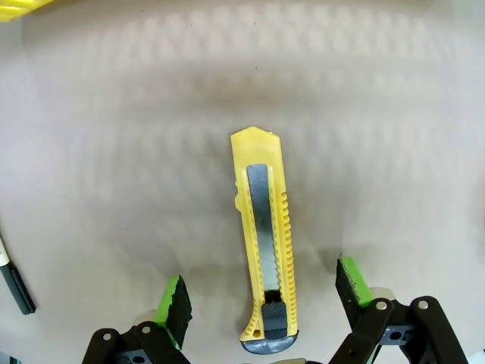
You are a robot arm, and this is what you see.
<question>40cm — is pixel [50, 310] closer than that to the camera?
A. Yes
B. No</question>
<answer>A</answer>
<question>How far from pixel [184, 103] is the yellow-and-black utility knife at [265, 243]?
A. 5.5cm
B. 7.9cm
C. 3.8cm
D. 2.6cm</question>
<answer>B</answer>
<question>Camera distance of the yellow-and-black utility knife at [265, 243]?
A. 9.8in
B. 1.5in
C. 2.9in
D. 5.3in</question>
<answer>D</answer>
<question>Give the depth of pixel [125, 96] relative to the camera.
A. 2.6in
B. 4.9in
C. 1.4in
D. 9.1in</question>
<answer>B</answer>
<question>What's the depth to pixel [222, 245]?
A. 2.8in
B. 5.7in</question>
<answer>B</answer>
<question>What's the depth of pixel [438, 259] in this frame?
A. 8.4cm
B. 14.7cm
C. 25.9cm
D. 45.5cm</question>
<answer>B</answer>
